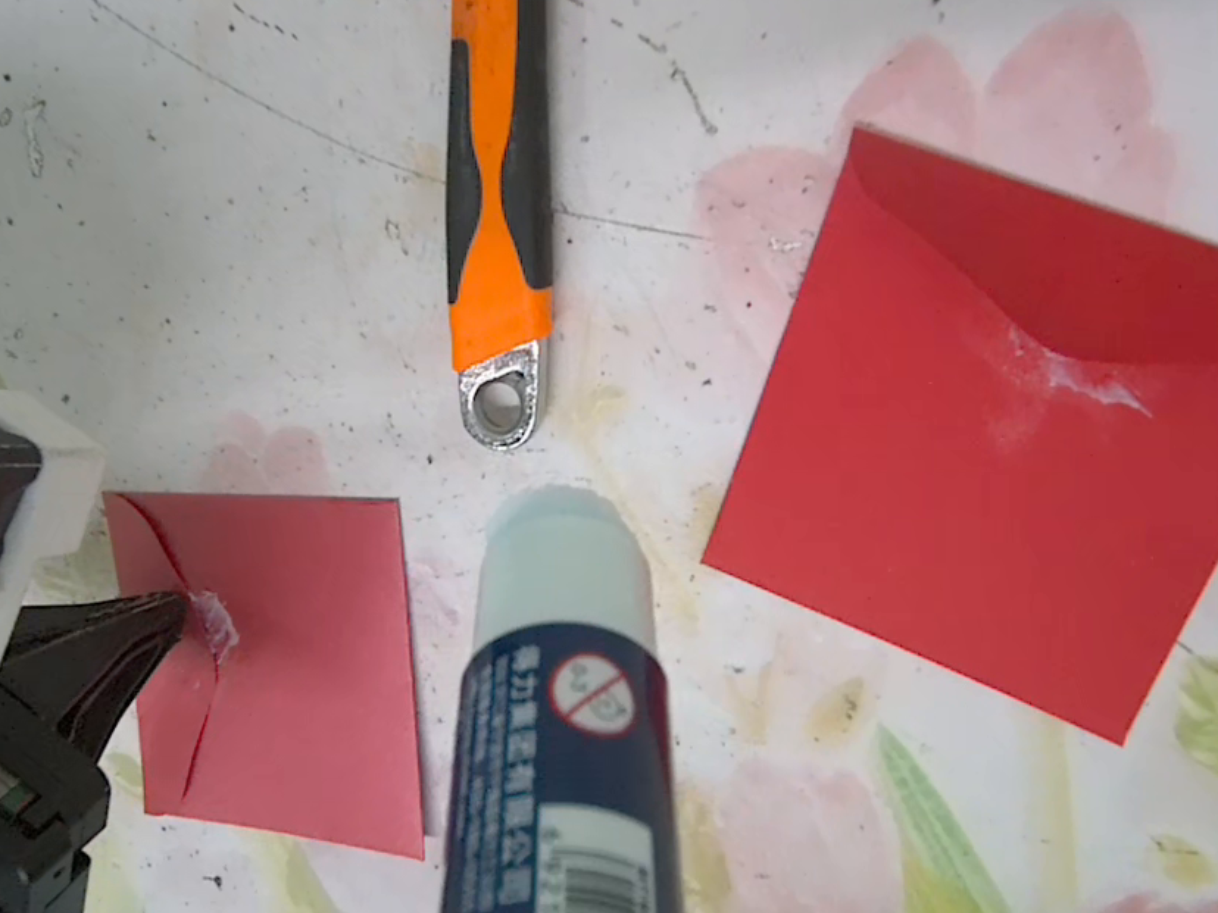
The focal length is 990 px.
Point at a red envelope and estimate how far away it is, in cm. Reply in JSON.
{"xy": [1043, 377], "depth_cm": 23.0}
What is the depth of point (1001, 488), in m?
0.239
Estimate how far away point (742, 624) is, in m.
0.269
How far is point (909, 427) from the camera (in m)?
0.242
